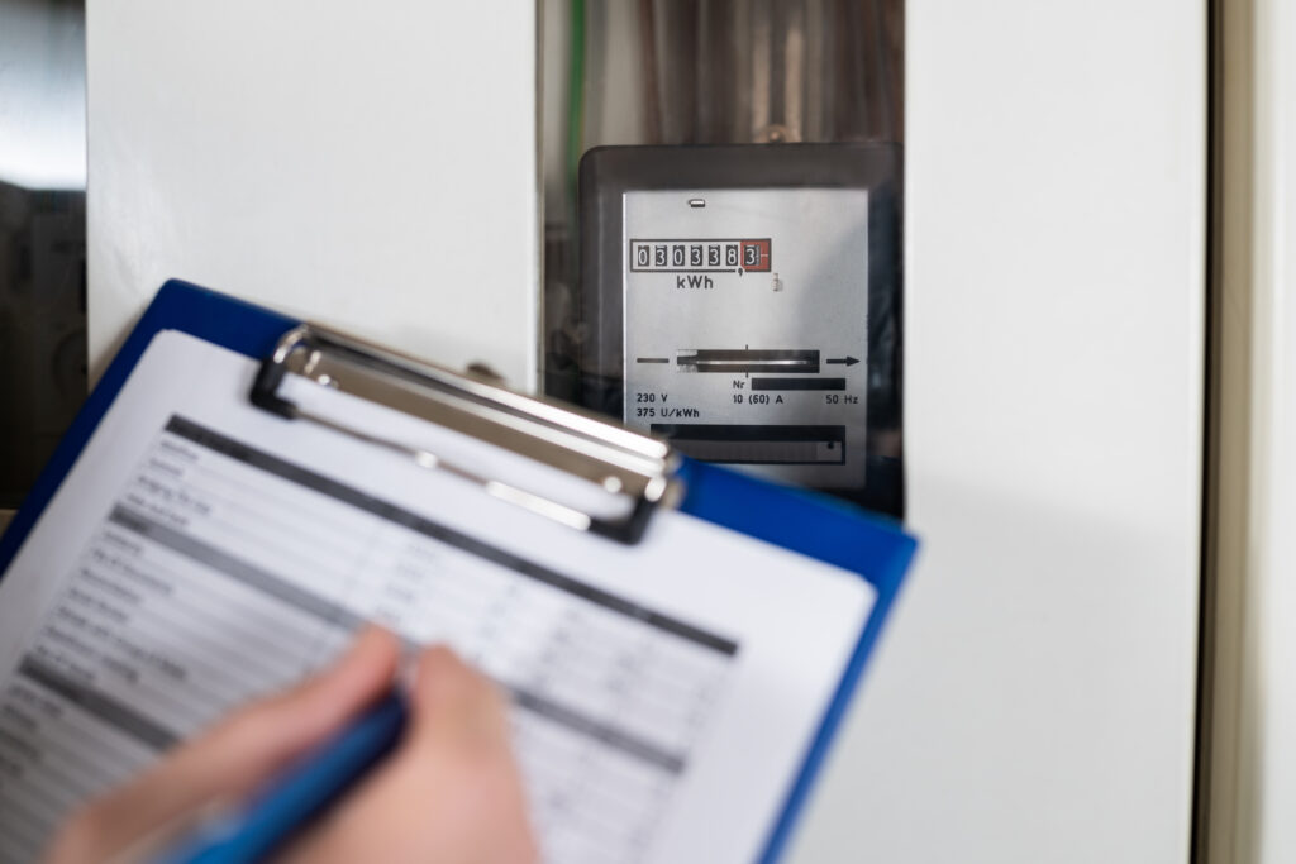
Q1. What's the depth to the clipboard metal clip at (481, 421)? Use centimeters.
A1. The clipboard metal clip at (481, 421) sits about 38.8 centimeters away.

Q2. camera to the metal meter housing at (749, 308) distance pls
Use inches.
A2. Roughly 17.3 inches from the viewpoint.

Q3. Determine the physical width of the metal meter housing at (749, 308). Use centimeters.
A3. About 12.6 centimeters across.

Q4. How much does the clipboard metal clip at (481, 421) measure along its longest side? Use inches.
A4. 5.2 inches end to end.

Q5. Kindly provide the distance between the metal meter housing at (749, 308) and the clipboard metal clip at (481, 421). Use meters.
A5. They're about 0.107 meters apart.

